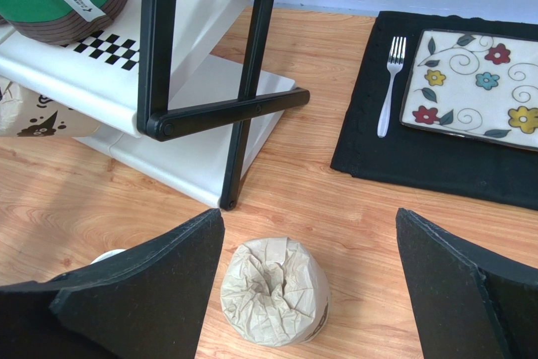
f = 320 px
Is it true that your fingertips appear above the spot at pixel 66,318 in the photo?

Yep.

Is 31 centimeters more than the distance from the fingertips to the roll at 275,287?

Yep.

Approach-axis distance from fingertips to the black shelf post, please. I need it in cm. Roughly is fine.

13 centimeters from the fingertips.

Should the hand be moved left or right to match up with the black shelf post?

I'm going with left.

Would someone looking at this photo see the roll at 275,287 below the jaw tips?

Yep.

